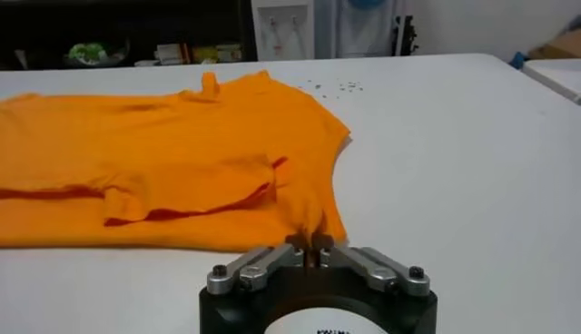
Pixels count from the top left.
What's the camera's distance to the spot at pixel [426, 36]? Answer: 1.763 meters
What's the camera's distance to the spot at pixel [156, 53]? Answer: 1.813 meters
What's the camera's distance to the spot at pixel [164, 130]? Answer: 0.390 meters
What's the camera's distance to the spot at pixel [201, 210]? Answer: 0.261 meters
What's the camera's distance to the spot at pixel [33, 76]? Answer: 0.627 meters
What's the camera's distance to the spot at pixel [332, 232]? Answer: 0.246 meters
